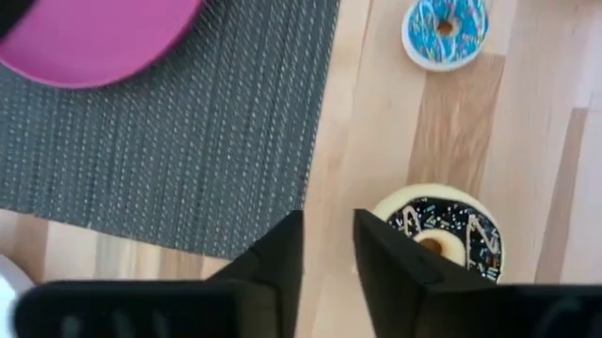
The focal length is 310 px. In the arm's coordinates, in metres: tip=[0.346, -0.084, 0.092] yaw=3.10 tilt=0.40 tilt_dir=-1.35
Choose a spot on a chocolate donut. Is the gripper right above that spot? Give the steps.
Chocolate donut: pixel (437, 234)
Going straight down, the gripper lands at: (334, 205)
Error right in the picture ≈ 0.059 m
Error up in the picture ≈ -0.014 m
Picture right, in the arm's axes = (cos(yaw), sin(yaw)) = (cos(3.10), sin(3.10)) = (-0.999, 0.042)
Picture up, in the arm's axes = (-sin(yaw), cos(yaw)) = (-0.042, -0.999)
Move = error right × picture right + error up × picture up = 0.059 × (-0.999, 0.042) + (-0.014) × (-0.042, -0.999) = (-0.058, 0.016) m
Target = tip + move = (0.346, -0.084) + (-0.058, 0.016) = (0.288, -0.068) m
Length of the move = √((-0.058)² + 0.016²) = 0.060 m
Lined up (within 0.02 m)? 0.060 ≥ 0.02, so no
